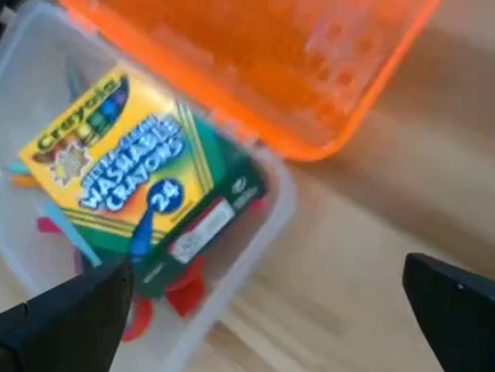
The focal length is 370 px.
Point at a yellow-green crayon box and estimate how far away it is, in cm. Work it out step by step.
Location: (148, 180)
Endpoints: (80, 233), (198, 117)
Apparent span = √((198 − 80)² + (233 − 117)²) = 165 px
Real span ≈ 7.2 cm
Depth = focal length × real span ÷ apparent span = 370 × 7.2 ÷ 165 = 16.1 cm
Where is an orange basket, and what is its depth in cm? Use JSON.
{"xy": [285, 63], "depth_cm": 19.0}
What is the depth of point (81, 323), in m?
0.08
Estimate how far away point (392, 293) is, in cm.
16.3
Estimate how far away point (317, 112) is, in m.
0.18
